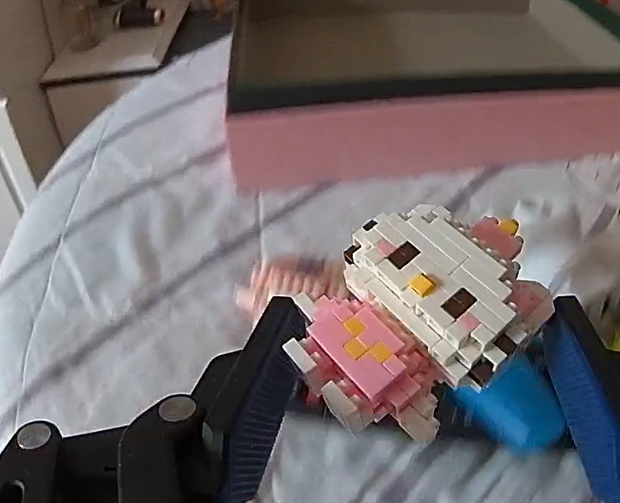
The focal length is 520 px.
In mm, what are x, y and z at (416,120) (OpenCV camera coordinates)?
(52, -64, 245)

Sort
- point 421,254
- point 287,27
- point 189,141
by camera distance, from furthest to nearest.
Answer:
1. point 287,27
2. point 189,141
3. point 421,254

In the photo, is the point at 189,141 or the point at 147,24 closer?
the point at 189,141

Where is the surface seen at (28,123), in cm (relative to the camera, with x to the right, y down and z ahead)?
(-60.9, -23.8, 95.4)

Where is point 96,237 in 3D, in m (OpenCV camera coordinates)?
(-0.108, -0.004, 0.244)

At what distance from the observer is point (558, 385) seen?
0.320 ft

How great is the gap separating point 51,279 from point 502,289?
0.687 ft

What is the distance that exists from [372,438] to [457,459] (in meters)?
0.030

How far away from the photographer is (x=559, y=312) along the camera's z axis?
0.098 metres

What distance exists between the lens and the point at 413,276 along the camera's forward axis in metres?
0.098

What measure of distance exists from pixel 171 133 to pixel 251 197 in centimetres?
8.2

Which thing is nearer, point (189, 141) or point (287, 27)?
point (189, 141)

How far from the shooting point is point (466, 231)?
4.06 inches

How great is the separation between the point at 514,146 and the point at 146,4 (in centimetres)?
120.9

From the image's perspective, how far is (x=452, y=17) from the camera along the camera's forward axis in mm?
417

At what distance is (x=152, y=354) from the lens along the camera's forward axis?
0.198 m

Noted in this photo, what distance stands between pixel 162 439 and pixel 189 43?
1.170 m

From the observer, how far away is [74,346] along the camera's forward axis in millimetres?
201

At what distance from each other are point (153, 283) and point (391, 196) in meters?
0.124

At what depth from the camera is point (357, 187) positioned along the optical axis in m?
0.264

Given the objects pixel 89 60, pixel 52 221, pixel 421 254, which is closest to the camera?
pixel 421 254

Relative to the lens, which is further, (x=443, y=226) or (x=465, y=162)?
(x=465, y=162)

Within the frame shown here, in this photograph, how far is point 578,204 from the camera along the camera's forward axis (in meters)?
0.246
